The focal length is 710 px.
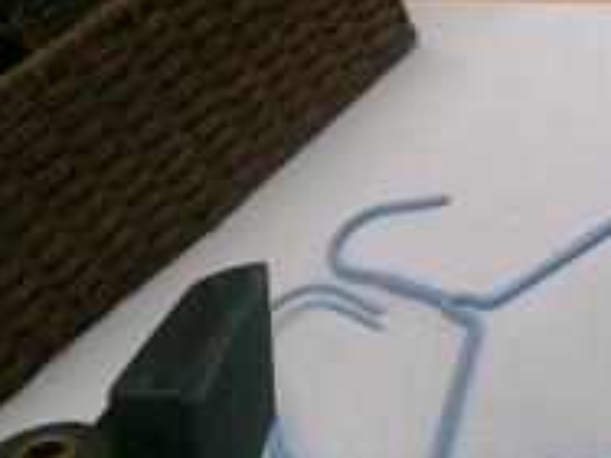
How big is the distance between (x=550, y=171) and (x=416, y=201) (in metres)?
0.063

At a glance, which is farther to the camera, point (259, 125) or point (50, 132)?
point (259, 125)

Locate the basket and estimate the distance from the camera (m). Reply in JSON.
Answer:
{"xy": [86, 165], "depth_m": 0.358}

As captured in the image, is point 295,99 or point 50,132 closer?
point 50,132

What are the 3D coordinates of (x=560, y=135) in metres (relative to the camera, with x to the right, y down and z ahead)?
(0.122, -0.045, 0.330)

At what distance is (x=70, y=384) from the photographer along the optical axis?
0.350 metres

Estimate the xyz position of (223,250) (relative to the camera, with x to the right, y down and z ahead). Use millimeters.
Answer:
(-41, 12, 380)

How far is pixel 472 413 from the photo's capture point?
0.776 ft

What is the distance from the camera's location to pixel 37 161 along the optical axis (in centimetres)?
34.5

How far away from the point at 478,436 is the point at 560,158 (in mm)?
148

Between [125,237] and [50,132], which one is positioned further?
[125,237]

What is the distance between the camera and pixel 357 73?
0.434 meters

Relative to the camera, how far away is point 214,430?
76 millimetres

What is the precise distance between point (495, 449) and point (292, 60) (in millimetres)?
258

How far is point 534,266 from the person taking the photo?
27.5cm

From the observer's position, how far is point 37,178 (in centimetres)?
34.6

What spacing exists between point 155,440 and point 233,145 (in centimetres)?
33.4

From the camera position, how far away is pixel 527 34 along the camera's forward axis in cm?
41.3
